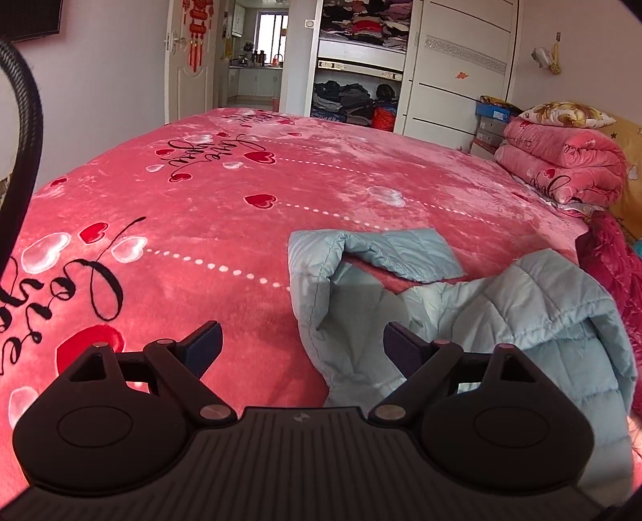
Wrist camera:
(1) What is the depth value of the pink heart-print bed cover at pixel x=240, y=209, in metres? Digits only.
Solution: 0.484
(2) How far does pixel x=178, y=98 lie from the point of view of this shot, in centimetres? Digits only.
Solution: 214.6
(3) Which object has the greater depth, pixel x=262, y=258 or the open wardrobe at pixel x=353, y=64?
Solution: open wardrobe at pixel x=353, y=64
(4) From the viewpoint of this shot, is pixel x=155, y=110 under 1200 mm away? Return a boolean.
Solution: false
